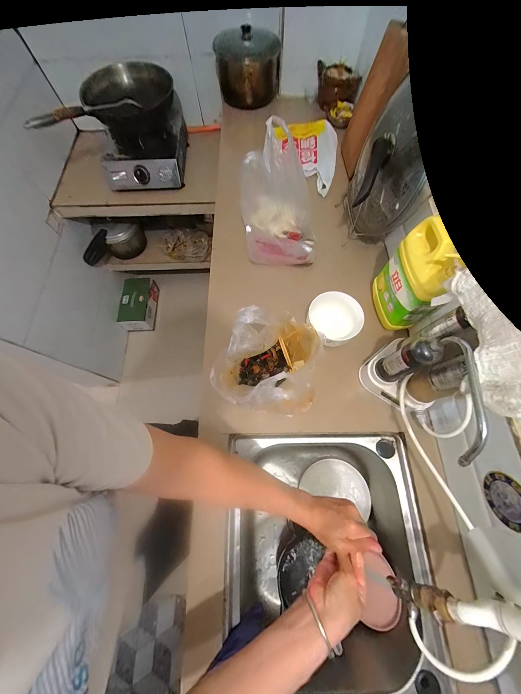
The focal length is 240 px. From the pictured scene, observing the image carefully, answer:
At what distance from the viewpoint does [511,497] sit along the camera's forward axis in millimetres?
355

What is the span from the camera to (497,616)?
0.913 feet

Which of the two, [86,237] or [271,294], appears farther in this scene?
[86,237]

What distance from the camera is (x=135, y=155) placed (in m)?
0.903

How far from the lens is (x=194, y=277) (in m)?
1.747

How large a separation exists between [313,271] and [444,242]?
0.326m

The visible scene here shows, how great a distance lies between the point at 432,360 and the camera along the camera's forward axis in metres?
0.375

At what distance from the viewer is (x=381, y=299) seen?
560 mm

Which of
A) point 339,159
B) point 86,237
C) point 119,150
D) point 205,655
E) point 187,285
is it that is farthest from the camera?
point 187,285

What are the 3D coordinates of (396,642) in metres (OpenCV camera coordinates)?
(0.258, 0.563, 0.456)

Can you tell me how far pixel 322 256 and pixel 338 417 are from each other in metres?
0.445

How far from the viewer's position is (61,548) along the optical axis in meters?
0.166

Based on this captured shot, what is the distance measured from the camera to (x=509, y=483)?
0.358 m

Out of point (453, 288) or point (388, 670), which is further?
point (388, 670)

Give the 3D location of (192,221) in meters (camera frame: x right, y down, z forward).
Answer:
(-0.352, -0.655, 1.251)

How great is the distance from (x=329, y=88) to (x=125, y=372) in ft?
5.011

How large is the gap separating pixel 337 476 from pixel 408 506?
0.177 m

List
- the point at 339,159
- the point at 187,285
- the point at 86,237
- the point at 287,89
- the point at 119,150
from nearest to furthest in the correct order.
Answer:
1. the point at 339,159
2. the point at 287,89
3. the point at 119,150
4. the point at 86,237
5. the point at 187,285

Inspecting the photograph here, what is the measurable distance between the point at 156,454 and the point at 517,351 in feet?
1.395

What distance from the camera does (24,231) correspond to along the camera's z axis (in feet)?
2.977

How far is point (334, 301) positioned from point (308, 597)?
1.668 feet

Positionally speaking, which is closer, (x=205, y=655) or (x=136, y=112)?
(x=205, y=655)

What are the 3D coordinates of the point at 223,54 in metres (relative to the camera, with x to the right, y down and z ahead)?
(-0.116, -0.920, 0.754)
